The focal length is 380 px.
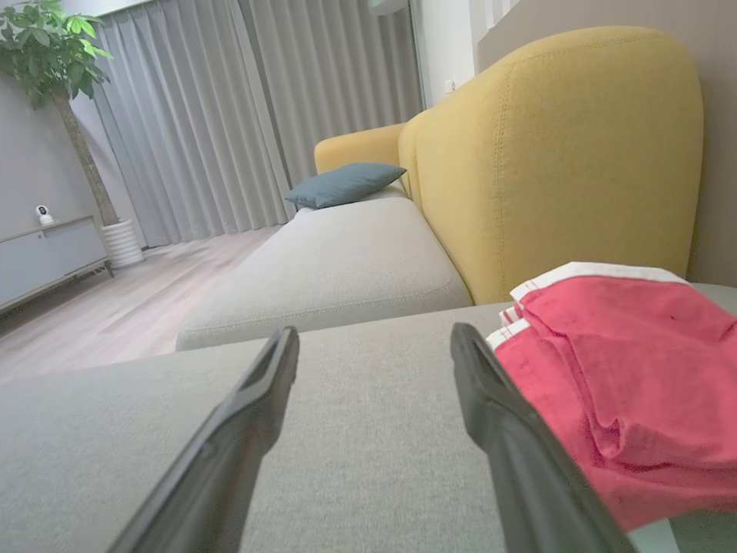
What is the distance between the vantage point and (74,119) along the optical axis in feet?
10.032

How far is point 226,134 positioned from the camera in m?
3.693

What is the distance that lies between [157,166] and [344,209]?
124.44 inches

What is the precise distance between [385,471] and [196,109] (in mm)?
4119

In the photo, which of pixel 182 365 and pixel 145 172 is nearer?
pixel 182 365

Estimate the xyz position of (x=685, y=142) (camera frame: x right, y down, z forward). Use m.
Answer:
(0.417, -0.177, 0.496)

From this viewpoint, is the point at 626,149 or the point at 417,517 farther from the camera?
the point at 626,149

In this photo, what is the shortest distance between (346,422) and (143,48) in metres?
4.345

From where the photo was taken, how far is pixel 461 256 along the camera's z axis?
29.22 inches

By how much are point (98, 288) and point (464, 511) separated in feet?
10.368

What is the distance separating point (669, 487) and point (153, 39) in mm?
4458

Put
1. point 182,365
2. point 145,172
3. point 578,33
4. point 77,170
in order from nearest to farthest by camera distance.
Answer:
point 182,365
point 578,33
point 77,170
point 145,172

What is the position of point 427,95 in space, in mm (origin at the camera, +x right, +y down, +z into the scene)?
(476, -1458, 3171)

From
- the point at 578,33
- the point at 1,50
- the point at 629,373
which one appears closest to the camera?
the point at 629,373

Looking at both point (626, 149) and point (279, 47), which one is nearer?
point (626, 149)

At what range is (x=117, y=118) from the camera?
12.050 feet

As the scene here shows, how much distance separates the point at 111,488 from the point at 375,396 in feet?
0.688

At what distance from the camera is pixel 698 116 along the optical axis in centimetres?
48.9

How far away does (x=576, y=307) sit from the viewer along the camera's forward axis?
0.236 metres

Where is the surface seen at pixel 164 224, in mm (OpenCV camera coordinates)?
(-2123, -536, 3987)

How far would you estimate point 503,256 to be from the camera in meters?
0.576

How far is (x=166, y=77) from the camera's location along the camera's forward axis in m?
3.555

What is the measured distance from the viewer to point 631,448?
0.532 feet
